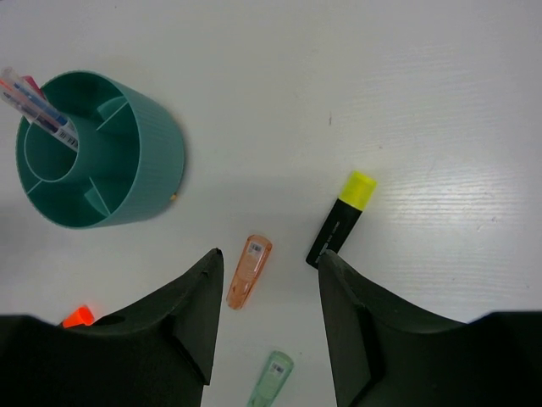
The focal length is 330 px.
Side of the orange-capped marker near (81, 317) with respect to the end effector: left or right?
The answer is left.
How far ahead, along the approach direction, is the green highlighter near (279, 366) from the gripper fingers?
2.1 centimeters more.
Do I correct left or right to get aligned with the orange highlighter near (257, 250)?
The answer is left.
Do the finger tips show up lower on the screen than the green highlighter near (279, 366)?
No.
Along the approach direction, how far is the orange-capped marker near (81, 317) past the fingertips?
Approx. 8.8 centimeters.
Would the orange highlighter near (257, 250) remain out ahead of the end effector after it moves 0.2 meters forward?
no
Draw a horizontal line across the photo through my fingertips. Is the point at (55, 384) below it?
Yes.
